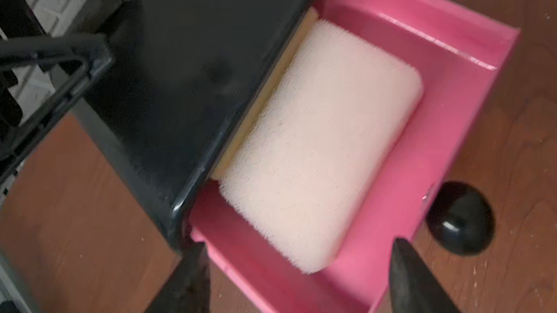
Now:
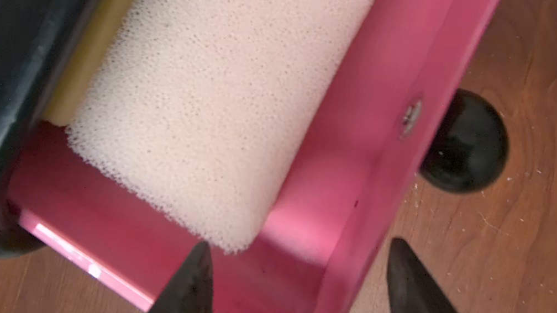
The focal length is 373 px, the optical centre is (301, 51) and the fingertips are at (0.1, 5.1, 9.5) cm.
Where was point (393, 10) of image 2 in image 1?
[423, 129]
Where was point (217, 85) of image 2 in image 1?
[306, 163]
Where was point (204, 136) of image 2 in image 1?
[295, 194]
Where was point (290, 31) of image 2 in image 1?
[351, 133]
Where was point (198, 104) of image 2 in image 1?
[293, 173]
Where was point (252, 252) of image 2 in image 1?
[321, 278]
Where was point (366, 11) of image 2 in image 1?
[401, 124]
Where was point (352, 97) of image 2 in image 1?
[391, 181]
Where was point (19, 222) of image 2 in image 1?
[190, 234]
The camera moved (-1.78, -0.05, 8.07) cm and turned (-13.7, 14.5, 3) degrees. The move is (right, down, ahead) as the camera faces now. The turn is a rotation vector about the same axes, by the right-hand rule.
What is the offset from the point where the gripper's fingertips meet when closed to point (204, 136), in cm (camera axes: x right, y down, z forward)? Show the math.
Same point in image 1: (295, 194)
Lens distortion: small, but non-square pixels can throw off triangulation
Estimated depth ≈ 12.5 cm
Right of the camera ≈ -3.3 cm
Down from the camera ≈ 2.7 cm
From the fingertips = (right, down, depth) - fingertips = (-3.3, 2.7, 12.5) - (0.1, 5.1, 9.5) = (-3.4, -2.4, 3.0) cm
Would the fingertips close on that exact spot? no
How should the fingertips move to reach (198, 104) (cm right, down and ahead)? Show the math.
Same point in image 1: (293, 173)
Lens distortion: small, but non-square pixels can throw off triangulation
Estimated depth ≈ 12.5 cm
Right of the camera = (x - centre x) × depth / focal length = (198 - 301) × 12.5 / 373 = -3.5 cm
Down from the camera = (y - centre y) × depth / focal length = (104 - 51) × 12.5 / 373 = 1.8 cm
From the fingertips = (right, down, depth) - fingertips = (-3.5, 1.8, 12.5) - (0.1, 5.1, 9.5) = (-3.6, -3.3, 3.0) cm
Would the fingertips close on that exact spot? no
